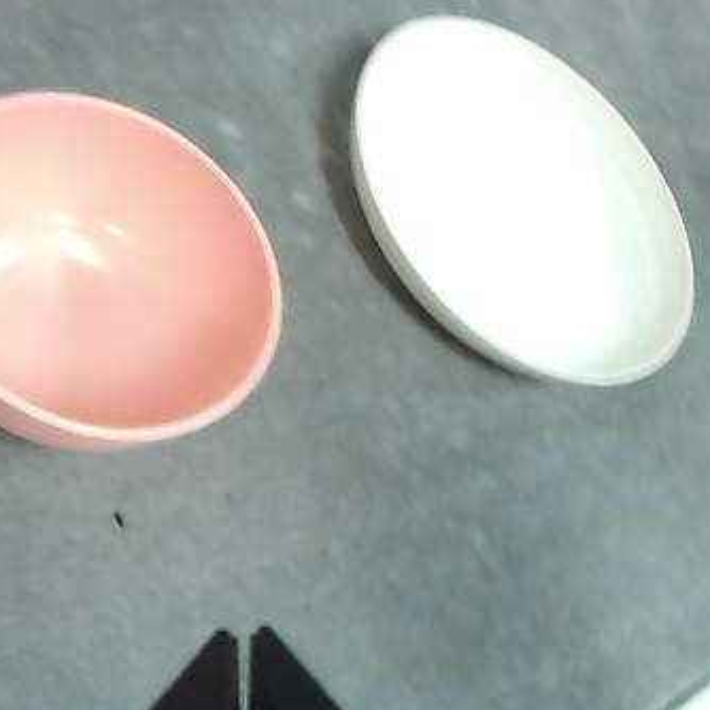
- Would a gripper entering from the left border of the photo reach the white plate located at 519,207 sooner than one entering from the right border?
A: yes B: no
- B
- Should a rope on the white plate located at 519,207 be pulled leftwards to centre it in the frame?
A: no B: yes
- B
